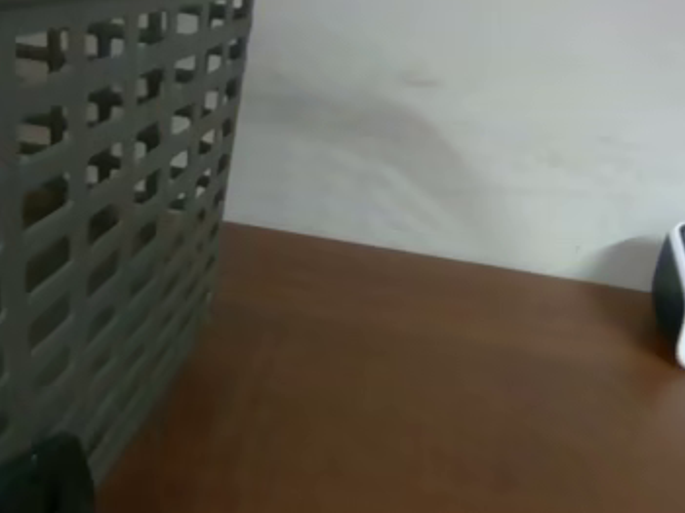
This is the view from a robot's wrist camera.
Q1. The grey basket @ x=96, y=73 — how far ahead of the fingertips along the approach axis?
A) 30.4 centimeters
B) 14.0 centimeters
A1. B

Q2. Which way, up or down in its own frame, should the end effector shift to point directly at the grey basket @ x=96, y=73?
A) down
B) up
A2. B

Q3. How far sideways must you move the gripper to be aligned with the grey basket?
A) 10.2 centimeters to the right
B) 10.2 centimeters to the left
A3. B

